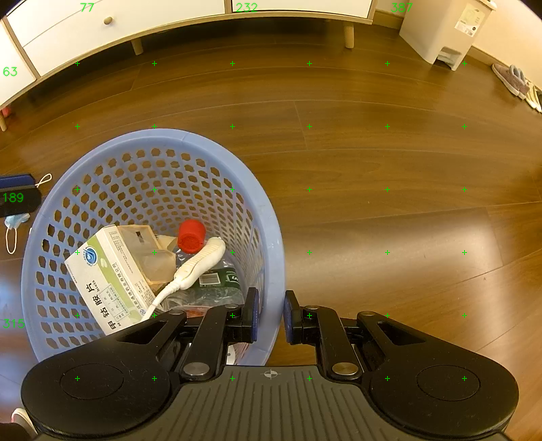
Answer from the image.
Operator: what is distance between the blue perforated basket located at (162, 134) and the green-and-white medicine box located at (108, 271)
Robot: 12.1 centimetres.
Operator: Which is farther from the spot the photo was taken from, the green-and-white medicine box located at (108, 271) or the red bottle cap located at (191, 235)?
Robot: The red bottle cap.
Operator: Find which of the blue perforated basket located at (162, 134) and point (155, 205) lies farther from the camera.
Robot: Point (155, 205).
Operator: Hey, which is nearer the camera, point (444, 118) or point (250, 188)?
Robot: Point (250, 188).
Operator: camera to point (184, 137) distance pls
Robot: 16.5 centimetres.
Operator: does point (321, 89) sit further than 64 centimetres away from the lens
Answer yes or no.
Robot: No.
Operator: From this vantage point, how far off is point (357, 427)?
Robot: 3.9 centimetres.
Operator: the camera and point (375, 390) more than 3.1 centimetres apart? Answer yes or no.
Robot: Yes.
